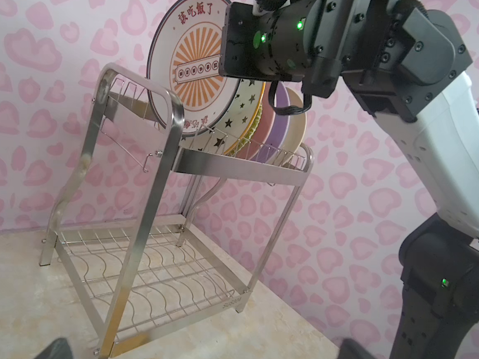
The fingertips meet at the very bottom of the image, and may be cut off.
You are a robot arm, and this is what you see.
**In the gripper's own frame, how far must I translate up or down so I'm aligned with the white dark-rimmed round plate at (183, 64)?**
Shift 62 mm up.

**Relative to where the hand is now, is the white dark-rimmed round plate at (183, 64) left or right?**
Easy: left.

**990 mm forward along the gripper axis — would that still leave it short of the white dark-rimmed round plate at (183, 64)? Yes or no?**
no

